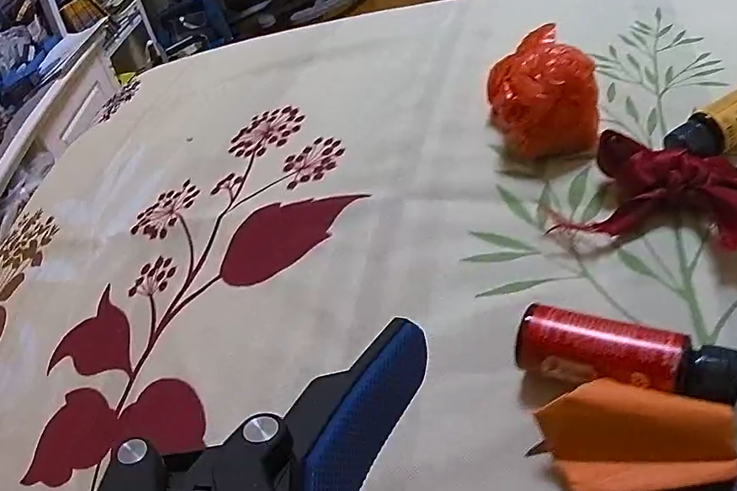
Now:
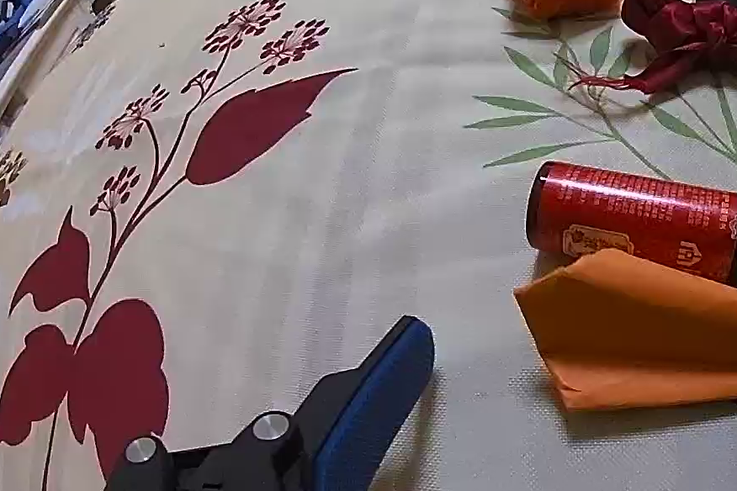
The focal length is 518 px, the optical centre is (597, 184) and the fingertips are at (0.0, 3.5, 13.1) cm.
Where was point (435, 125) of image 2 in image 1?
[436, 256]
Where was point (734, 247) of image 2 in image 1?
[675, 378]
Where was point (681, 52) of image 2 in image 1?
[644, 199]
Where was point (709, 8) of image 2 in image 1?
[669, 157]
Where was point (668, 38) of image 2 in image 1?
[633, 186]
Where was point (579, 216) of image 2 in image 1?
[554, 350]
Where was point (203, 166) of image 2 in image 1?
[236, 269]
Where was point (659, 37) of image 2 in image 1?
[625, 184]
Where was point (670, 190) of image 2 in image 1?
[626, 330]
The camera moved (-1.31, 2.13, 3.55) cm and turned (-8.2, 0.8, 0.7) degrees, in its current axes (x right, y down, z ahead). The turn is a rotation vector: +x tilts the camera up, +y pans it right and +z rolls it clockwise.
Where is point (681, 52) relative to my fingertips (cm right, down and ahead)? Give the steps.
Same point in image 1: (644, 199)
Lens distortion: small
With the camera's turn undone = (644, 199) rotated by (8.2, -0.8, -0.7) degrees = (637, 124)
Parallax in y = 124 − 52 = 72 px
Pixels from centre = 124 − 184 = -60 px
Depth = (focal length × move down − pixels from centre × move ahead) / parallax = (518 × 2.13 − (-60) × 3.55) / 72 = (1103.34 − (-213)) / 72 = 1316.34 / 72 = 18.3 cm
Right of the camera ≈ 3.0 cm
Down from the camera ≈ -4.8 cm
From the fingertips = (right, down, depth) − fingertips = (3.0, -4.8, 18.3) − (0.0, 3.5, 13.1) = (3.0, -8.3, 5.2) cm
Between the fingers? no
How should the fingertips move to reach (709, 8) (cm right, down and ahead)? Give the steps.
Same point in image 1: (669, 157)
Lens distortion: too large to triangulate
Estimated depth ≈ 17.8 cm
Right of the camera ≈ 4.1 cm
Down from the camera ≈ -6.4 cm
From the fingertips = (right, down, depth) − fingertips = (4.1, -6.4, 17.8) − (0.0, 3.5, 13.1) = (4.1, -9.9, 4.7) cm
Between the fingers? no
